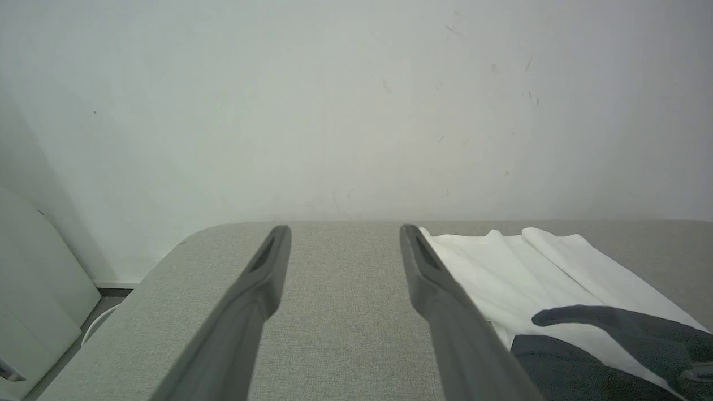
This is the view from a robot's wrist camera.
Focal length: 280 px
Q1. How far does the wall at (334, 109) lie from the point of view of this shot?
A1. 21.7 inches

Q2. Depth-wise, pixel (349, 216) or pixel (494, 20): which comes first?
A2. pixel (494, 20)

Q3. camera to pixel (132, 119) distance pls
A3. 22.8 inches

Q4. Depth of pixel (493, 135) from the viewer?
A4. 22.1 inches

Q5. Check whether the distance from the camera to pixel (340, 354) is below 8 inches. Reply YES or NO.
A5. NO

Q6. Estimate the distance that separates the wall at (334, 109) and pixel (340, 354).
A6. 17.0 inches

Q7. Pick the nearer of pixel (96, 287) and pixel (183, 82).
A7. pixel (183, 82)

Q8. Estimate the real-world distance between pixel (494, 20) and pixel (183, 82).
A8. 23.3 inches

